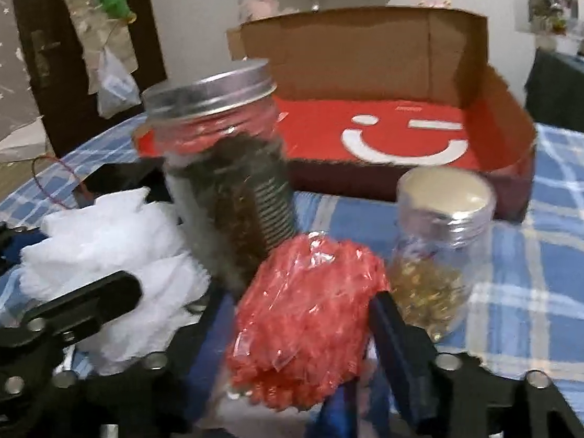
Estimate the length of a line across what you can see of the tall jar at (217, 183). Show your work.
Actual span ≈ 5.3 cm
Edge pixels: (171, 195), (286, 167)
Span in the image = √((286 − 171)² + (195 − 167)²) = 118 px
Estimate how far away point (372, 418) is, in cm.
10.5
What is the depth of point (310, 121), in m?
0.396
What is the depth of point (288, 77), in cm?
46.5
